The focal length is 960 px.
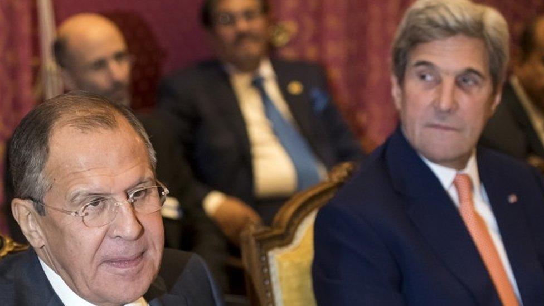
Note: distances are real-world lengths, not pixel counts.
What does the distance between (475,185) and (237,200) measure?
1571mm

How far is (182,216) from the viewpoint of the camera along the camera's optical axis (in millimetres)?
3795

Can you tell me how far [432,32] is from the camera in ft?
9.02

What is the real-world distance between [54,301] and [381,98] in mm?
3627

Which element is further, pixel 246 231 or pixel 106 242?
pixel 246 231

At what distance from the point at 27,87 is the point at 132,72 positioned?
2.34 feet

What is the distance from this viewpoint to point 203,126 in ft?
14.5

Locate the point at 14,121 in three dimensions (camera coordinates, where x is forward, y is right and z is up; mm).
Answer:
(4074, -1097, 133)

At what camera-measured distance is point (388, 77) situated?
5465 mm

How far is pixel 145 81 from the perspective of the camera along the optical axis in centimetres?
476

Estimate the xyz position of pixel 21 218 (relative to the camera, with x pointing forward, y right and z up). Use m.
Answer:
(2.05, -0.54, -0.14)

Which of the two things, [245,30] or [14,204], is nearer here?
[14,204]

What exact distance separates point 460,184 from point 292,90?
1984 mm

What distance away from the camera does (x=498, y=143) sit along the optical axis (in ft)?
14.9

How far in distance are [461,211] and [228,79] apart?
2073 millimetres

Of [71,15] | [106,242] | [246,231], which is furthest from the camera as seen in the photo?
[71,15]

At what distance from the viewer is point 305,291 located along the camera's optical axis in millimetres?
2660

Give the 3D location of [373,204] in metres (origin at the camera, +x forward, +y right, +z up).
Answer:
(2.55, 0.27, -0.14)

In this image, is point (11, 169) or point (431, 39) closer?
point (11, 169)

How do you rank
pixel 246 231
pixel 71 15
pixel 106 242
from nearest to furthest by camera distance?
pixel 106 242
pixel 246 231
pixel 71 15

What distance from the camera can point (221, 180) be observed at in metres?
4.38

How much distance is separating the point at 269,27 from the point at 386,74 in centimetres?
80

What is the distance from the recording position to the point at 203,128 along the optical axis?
4.43 m
